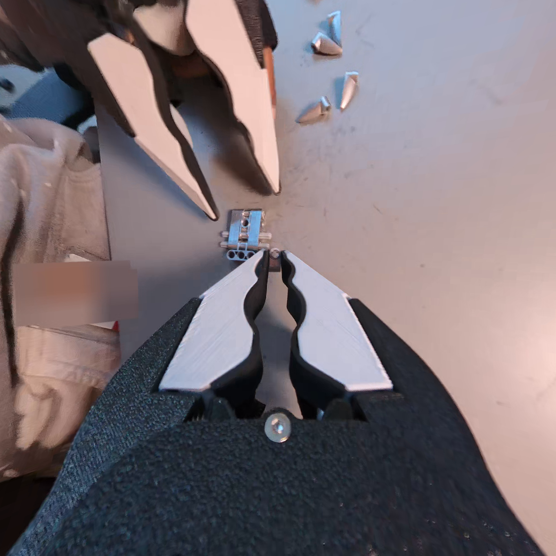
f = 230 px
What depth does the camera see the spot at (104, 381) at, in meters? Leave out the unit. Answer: 0.217
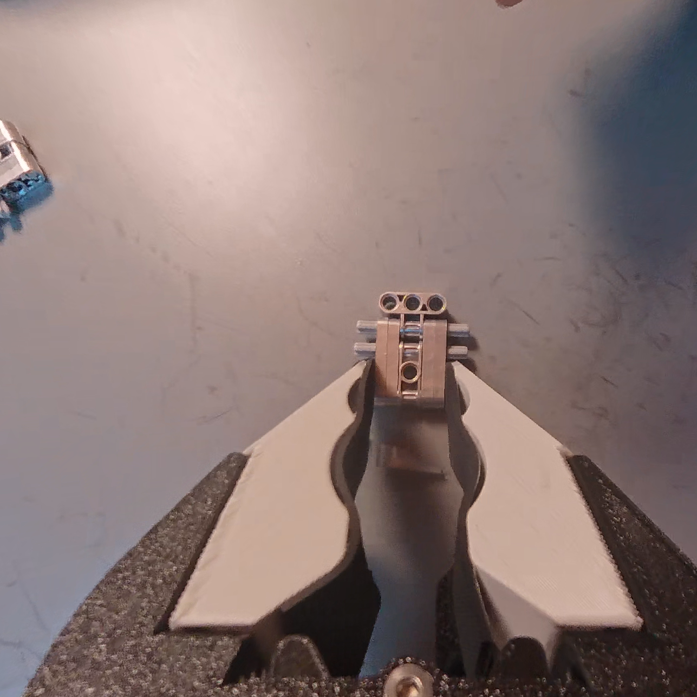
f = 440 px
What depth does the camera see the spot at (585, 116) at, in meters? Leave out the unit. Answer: 0.164
